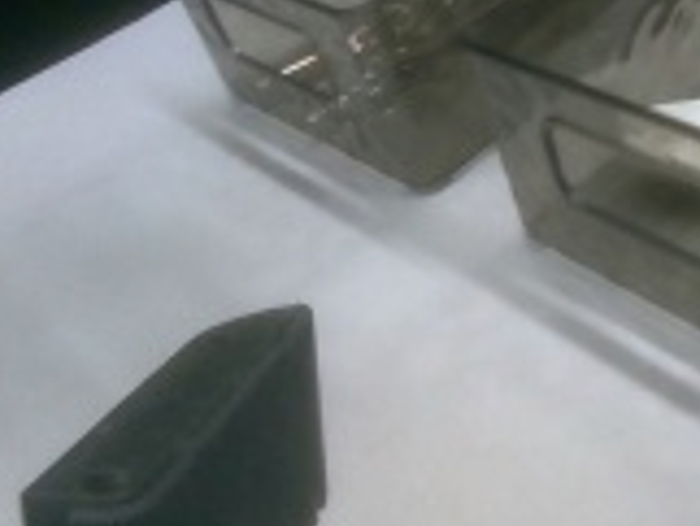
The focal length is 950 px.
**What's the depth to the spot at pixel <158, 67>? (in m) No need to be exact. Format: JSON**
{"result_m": 0.50}

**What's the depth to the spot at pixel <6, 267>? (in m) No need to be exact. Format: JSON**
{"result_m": 0.41}

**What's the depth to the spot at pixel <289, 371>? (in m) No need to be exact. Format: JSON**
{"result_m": 0.09}

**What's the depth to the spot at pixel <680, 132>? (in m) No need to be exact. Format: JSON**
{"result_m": 0.21}

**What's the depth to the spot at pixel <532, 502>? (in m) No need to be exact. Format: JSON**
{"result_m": 0.24}

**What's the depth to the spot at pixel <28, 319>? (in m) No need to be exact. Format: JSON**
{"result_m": 0.38}

